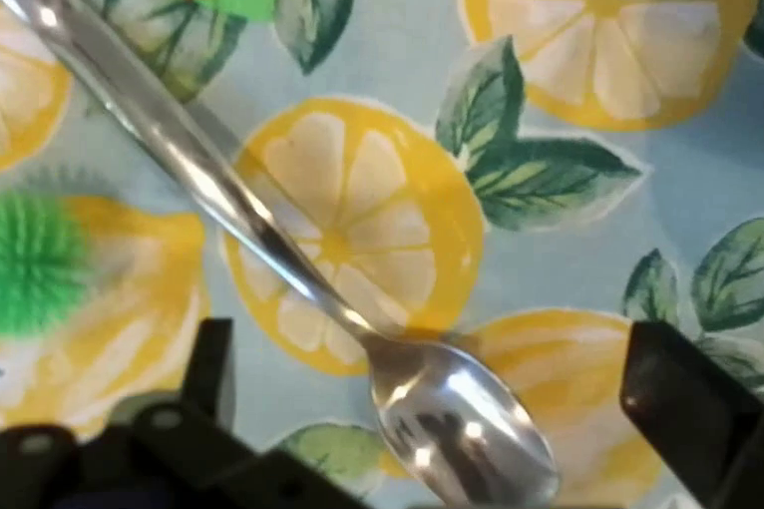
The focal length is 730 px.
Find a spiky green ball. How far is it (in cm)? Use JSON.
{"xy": [13, 262], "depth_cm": 21.0}
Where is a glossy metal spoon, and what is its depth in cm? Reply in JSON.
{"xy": [276, 246], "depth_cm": 20.6}
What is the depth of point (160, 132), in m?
0.20
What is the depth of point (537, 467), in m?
0.21
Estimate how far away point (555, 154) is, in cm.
20.3
